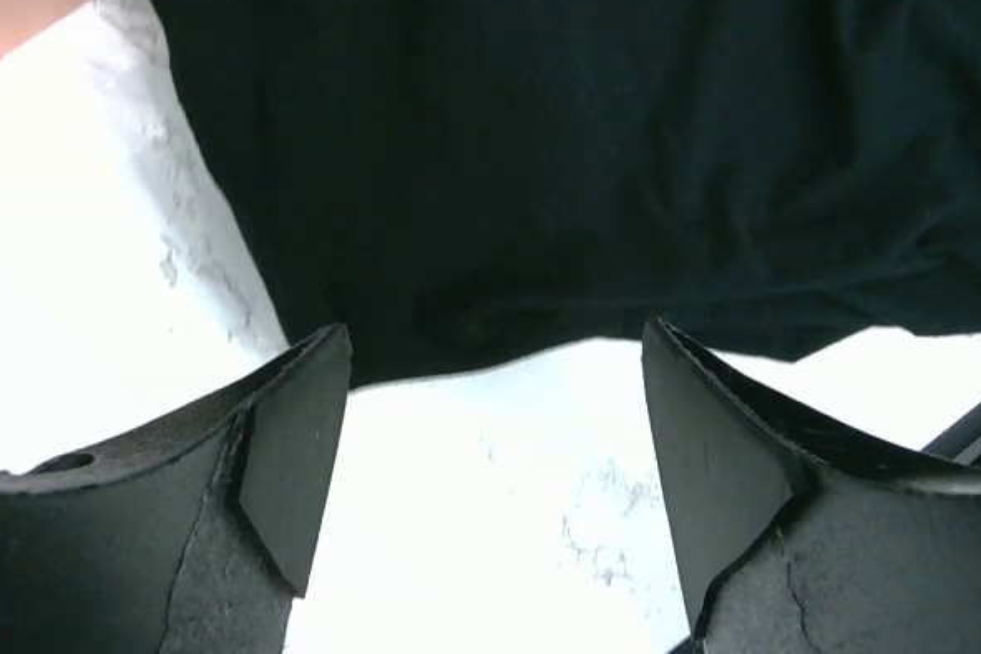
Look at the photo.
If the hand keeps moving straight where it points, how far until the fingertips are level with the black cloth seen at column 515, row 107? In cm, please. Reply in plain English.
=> 12.3 centimetres forward.
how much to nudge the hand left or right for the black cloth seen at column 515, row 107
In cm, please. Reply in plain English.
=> Roughly 0.8 centimetres right for the black cloth seen at column 515, row 107.
